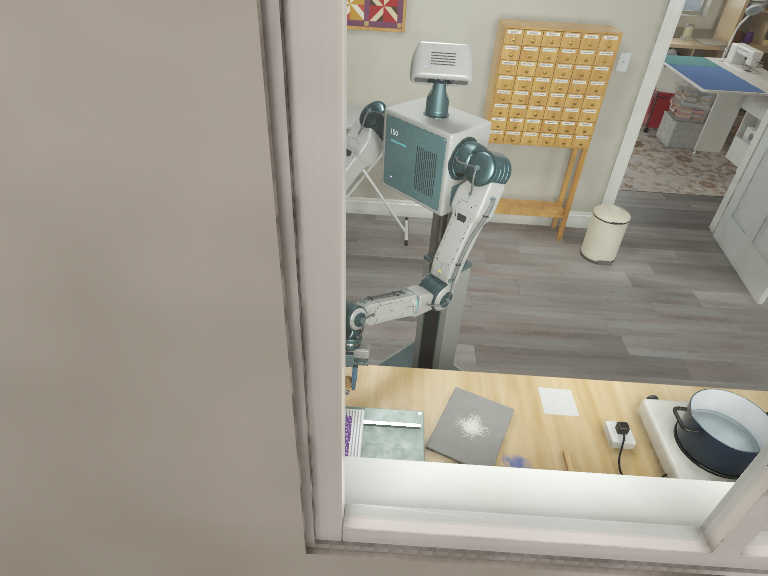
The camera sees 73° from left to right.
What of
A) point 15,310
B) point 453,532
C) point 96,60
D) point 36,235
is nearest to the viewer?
point 96,60

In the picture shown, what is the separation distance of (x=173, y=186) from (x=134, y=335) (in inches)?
7.09

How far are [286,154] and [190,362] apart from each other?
25.2cm

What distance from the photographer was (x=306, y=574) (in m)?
0.807

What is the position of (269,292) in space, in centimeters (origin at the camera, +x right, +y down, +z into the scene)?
(-10.3, 0.4, 47.1)

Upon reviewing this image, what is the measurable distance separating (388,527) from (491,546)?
154mm

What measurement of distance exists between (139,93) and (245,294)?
0.184 m

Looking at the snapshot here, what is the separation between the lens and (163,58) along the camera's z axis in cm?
35.2

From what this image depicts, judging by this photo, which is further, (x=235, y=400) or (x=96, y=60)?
(x=235, y=400)

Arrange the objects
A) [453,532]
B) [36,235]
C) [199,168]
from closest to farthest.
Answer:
[199,168], [36,235], [453,532]

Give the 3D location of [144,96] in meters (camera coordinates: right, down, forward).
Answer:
(-0.169, -0.135, 0.368)

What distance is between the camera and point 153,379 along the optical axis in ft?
1.801

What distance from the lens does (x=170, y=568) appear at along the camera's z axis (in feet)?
2.674

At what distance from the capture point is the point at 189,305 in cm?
48.4

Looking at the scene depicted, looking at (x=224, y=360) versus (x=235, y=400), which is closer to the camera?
(x=224, y=360)

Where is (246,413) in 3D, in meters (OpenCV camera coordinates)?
(-0.152, 0.139, 0.576)

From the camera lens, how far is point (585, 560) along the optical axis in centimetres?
76.6

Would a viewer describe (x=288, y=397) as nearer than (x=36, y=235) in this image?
No

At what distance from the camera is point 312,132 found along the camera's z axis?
0.394m

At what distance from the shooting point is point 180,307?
48.6cm

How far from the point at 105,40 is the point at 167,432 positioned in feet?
1.394

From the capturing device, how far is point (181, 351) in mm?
522

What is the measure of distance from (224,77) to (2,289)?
31.0cm
